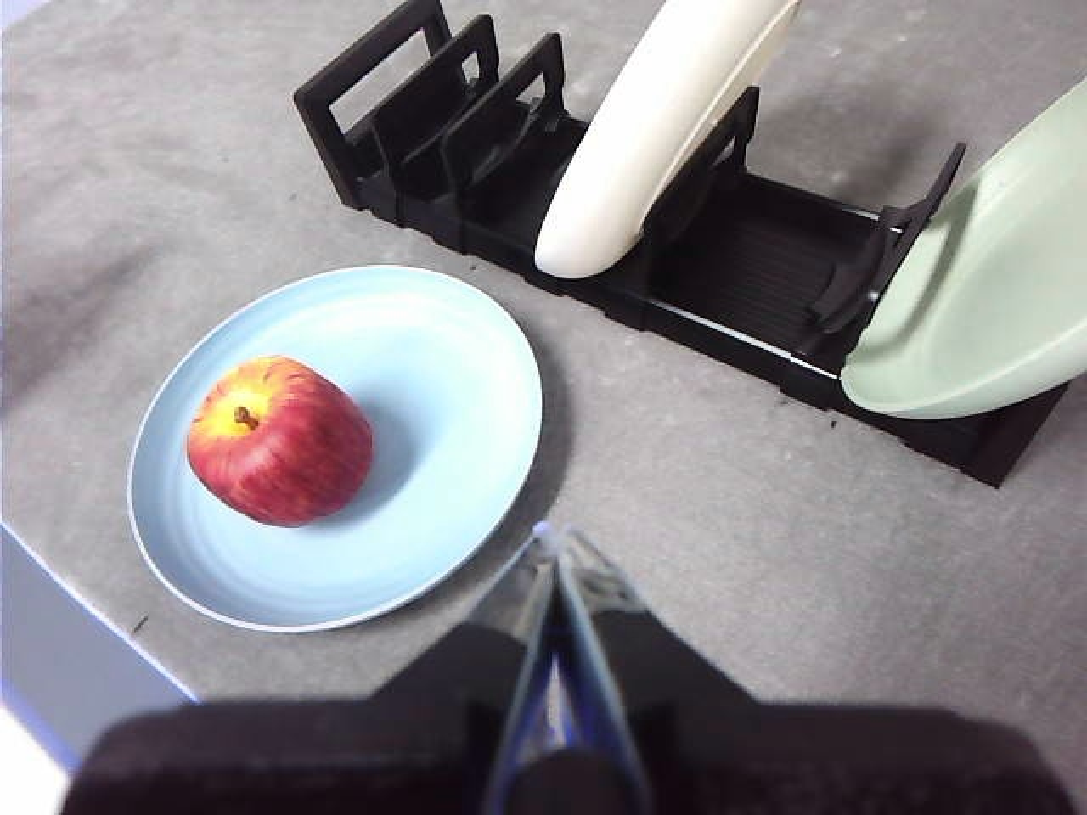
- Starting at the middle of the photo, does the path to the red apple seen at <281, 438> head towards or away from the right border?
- away from
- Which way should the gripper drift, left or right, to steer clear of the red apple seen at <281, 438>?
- right
